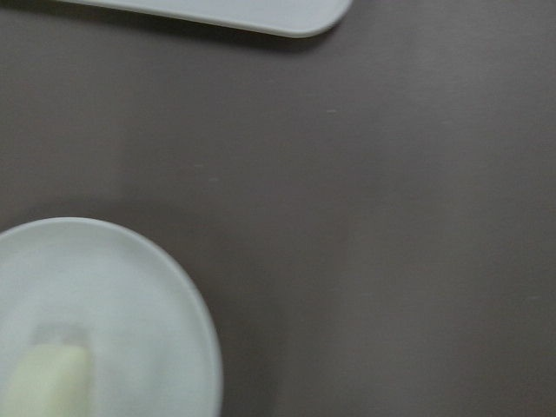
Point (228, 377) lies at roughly 26.0 centimeters from the camera.
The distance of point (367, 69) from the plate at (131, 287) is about 21.1 centimeters.
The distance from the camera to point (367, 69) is 26.5 centimeters.
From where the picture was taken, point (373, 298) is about 25.5 centimeters away.
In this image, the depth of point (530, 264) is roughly 24.8 centimeters.
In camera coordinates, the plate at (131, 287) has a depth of 26.3 centimeters.
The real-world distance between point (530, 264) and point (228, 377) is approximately 20.3 centimeters.
